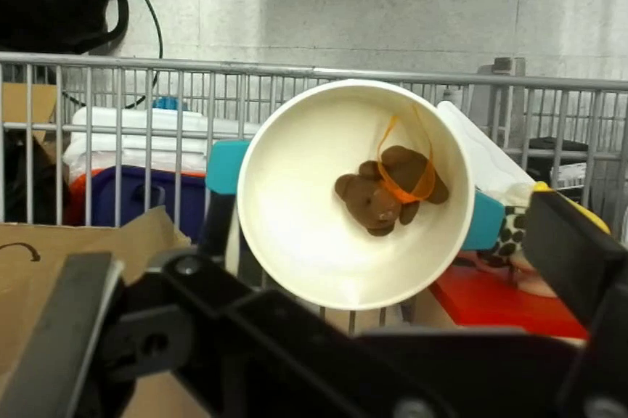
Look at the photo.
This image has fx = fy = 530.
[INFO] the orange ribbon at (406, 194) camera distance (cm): 30.8
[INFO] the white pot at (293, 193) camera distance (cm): 31.6
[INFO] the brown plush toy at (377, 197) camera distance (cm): 30.7
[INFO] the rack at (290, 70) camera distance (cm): 32.9
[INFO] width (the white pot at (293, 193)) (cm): 12.5
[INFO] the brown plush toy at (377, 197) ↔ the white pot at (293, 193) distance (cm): 4.9
